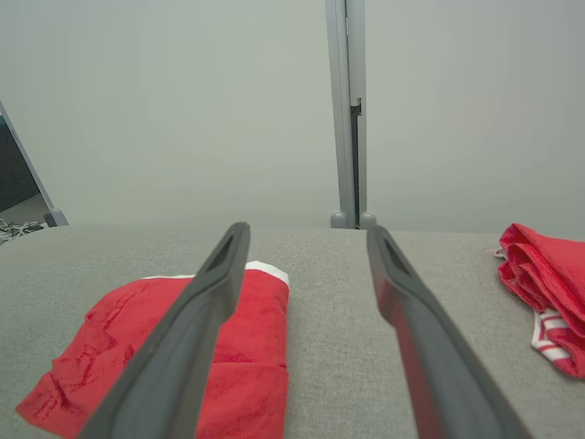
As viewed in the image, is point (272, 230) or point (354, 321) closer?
point (354, 321)

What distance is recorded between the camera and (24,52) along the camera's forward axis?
78.3cm

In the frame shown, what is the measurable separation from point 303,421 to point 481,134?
1.915 feet

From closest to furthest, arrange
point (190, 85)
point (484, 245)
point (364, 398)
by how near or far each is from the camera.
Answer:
point (364, 398) < point (484, 245) < point (190, 85)

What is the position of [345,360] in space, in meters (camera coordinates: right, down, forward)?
(0.042, 0.111, 0.234)

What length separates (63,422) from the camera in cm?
17.2

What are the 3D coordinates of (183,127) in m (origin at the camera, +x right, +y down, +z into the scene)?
(-0.268, -0.227, 0.747)

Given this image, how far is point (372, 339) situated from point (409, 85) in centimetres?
49.3

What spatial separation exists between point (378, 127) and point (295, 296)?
438mm

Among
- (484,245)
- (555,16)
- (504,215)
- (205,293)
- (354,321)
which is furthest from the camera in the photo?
(504,215)

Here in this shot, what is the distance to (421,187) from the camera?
0.635 metres

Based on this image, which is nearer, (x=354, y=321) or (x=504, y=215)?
(x=354, y=321)

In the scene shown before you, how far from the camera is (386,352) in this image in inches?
9.22

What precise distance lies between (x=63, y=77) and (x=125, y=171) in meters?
0.275

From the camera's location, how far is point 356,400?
8.12 inches

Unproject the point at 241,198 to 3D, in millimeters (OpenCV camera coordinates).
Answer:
(-134, -57, 797)

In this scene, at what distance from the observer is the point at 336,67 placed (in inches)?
22.72

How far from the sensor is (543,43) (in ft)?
1.478

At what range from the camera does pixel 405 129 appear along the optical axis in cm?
58.9

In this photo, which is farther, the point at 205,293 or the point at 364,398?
the point at 364,398

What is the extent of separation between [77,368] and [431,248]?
35.7cm

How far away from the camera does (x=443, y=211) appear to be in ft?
2.113

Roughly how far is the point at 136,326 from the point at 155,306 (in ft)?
0.063
